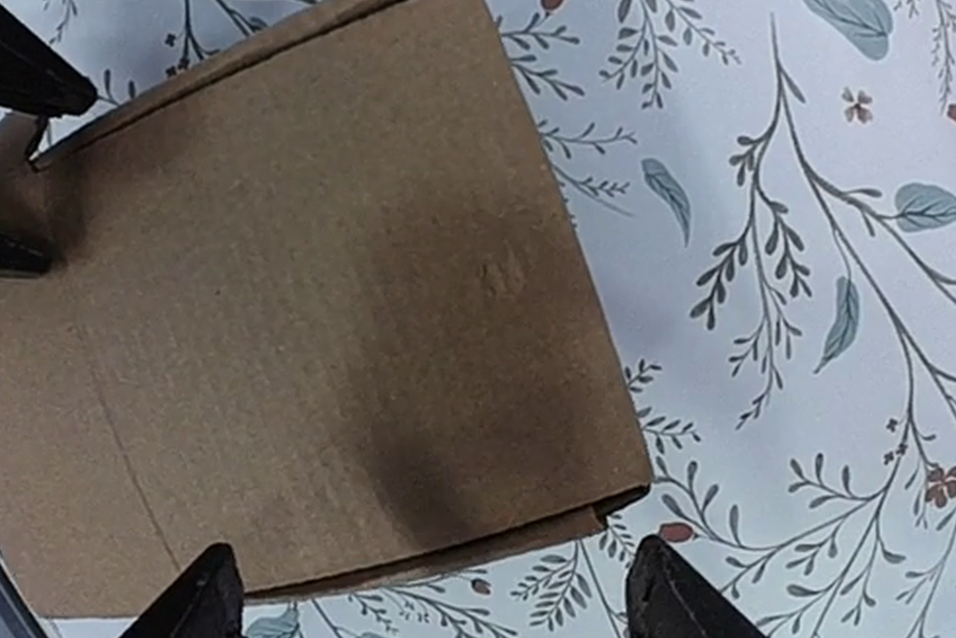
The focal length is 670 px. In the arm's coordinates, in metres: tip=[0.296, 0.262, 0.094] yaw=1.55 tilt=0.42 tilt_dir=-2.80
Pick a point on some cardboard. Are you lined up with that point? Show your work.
Cardboard: pixel (317, 346)
Spot straight below the gripper: (453, 509)
Offset right in the image: about -0.025 m
Offset up in the image: about 0.031 m
Image right, in the arm's axes = (cos(yaw), sin(yaw)) = (cos(1.55), sin(1.55)) = (0.021, 1.000)
Image up, in the arm's axes = (-sin(yaw), cos(yaw)) = (-1.000, 0.021)
Move = offset right * image right + offset up * image up = -0.025 * (0.021, 1.000) + 0.031 * (-1.000, 0.021) = (-0.032, -0.024) m
New position = tip + move = (0.296, 0.262) + (-0.032, -0.024) = (0.264, 0.238) m
Length of the move = sqrt((-0.032)^2 + (-0.024)^2) = 0.040 m
Lined up (within 0.02 m)? 0.040 >= 0.02, so no
